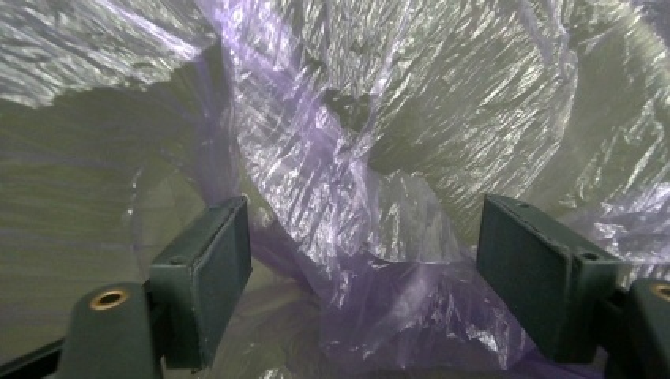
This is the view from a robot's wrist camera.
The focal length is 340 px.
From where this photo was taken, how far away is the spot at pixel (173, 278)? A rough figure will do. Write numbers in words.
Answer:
sixty-five millimetres
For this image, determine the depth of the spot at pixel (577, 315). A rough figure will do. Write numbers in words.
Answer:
sixty-seven millimetres
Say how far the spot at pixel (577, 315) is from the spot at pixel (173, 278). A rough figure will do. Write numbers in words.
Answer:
seventy-nine millimetres
